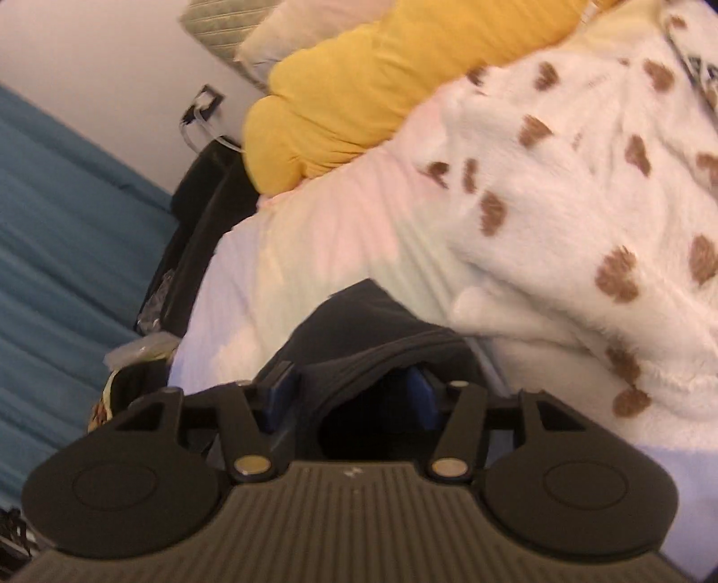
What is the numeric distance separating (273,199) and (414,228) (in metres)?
0.375

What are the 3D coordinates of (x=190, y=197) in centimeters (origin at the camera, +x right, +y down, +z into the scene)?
(-71.9, -40.9, 131.7)

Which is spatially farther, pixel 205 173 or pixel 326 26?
pixel 205 173

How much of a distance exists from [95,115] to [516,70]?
167.4 centimetres

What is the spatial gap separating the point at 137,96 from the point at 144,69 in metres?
0.149

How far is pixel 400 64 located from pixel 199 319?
1.489ft

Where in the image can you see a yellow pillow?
[360, 89]

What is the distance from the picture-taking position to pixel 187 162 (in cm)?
130.8

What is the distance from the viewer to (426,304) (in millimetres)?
228

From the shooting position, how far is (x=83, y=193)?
117.3 cm

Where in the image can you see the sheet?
(279, 270)

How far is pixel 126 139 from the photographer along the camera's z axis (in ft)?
3.865

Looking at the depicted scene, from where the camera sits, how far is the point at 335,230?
33.0 centimetres

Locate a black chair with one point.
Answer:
(203,214)

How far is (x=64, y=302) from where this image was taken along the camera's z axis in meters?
1.049

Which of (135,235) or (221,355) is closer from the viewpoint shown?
(221,355)

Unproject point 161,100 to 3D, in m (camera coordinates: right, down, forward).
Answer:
(-0.742, -0.734, 0.988)

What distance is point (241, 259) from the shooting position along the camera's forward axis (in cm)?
45.2

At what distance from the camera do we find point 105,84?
89.0 cm

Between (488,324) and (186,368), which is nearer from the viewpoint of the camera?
(488,324)
